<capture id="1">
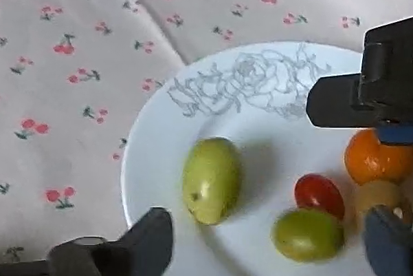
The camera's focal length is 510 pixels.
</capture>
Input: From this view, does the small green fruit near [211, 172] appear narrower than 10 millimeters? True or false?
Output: False
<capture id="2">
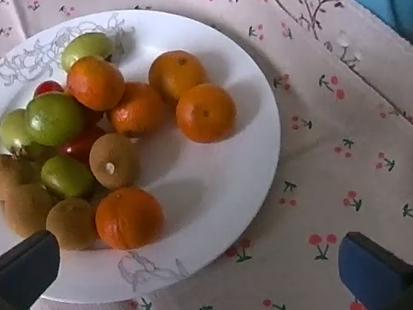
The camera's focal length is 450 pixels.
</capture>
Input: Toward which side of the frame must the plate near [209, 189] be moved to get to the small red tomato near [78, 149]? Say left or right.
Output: Left
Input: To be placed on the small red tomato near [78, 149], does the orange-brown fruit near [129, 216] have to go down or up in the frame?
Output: Up
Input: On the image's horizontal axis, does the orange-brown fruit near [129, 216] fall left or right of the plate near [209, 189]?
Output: Left
